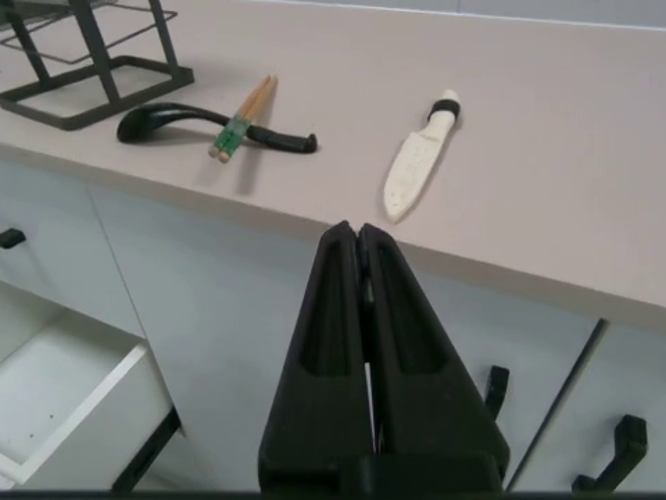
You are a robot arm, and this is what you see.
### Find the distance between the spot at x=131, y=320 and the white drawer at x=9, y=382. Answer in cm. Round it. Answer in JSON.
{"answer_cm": 34}

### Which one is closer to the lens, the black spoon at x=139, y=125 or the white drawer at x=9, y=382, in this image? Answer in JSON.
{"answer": "black spoon"}

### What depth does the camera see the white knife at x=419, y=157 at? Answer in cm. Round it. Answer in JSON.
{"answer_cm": 33}

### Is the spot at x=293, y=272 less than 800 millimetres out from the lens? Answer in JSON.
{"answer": true}

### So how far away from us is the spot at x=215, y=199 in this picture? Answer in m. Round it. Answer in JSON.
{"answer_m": 0.31}

